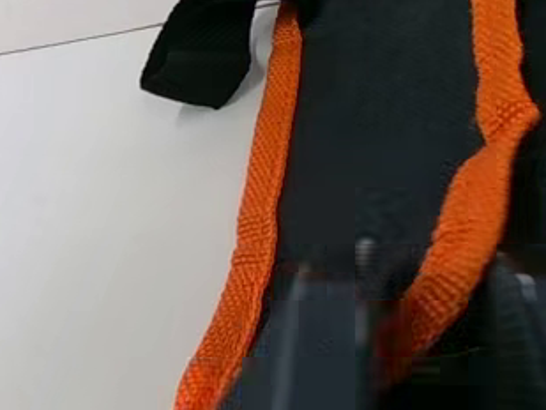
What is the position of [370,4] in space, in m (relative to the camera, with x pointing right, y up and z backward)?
(0.023, 0.047, -0.162)

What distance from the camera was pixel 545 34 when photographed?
13.2 cm

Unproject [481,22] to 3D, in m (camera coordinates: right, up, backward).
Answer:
(0.043, 0.038, -0.139)

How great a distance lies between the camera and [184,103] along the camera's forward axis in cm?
18.4

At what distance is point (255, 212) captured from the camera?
0.14 meters

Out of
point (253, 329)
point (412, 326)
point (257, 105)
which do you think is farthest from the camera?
point (257, 105)

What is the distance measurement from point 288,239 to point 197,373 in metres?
0.03

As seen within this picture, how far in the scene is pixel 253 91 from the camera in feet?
0.58

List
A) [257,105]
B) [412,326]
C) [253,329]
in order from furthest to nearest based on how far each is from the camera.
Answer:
[257,105] → [253,329] → [412,326]

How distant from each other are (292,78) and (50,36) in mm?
115

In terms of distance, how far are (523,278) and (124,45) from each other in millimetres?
166

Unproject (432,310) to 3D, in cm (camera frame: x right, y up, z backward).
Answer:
(2.2, -1.5, -9.4)

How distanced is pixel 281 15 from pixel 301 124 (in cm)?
4.3

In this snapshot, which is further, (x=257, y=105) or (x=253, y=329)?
(x=257, y=105)

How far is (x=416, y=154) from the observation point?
12.6 cm

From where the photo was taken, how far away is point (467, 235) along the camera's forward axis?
0.330ft

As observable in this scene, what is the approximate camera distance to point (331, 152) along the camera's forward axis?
0.14m

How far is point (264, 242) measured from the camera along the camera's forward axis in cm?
13.2

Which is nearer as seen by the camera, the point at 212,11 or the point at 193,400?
the point at 193,400

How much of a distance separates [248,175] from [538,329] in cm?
9.0

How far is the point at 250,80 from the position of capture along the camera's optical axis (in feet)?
0.59

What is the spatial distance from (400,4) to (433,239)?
0.07 m
